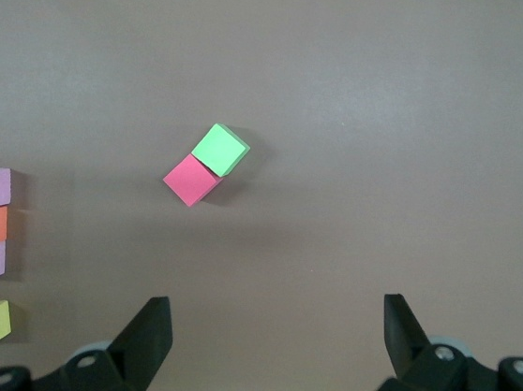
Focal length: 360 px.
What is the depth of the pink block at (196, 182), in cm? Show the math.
Physical size ≈ 6.2 cm
Edge pixels: (177, 164), (207, 193)
Size in pixels = √((207 - 177)² + (193 - 164)²) = 42 px
Depth = focal length × physical size / size in pixels = 360 × 6.2 / 42 = 53.1 cm
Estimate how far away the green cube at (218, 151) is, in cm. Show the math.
Physical size ≈ 6.4 cm
Edge pixels: (207, 165), (234, 134)
Size in pixels = √((234 - 207)² + (165 - 134)²) = 41 px
Depth = focal length × physical size / size in pixels = 360 × 6.4 / 41 = 56.2 cm
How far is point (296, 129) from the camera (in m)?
0.60
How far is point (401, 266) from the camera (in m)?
0.62
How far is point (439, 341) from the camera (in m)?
0.64
